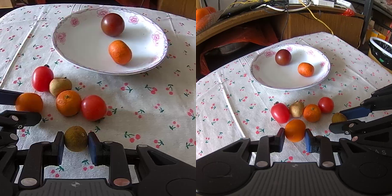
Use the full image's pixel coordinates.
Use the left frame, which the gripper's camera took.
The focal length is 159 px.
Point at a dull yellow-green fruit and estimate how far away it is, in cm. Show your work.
Location: (76, 138)
Edge pixels: (76, 125), (76, 151)
Span in the image = 151 - 125 = 26 px
Real span ~ 2.4 cm
Distance = focal length * real span / span in the image = 159 * 2.4 / 26 = 14.7 cm
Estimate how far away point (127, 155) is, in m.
0.087
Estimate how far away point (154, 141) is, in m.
0.162
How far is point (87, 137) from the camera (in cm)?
13.9
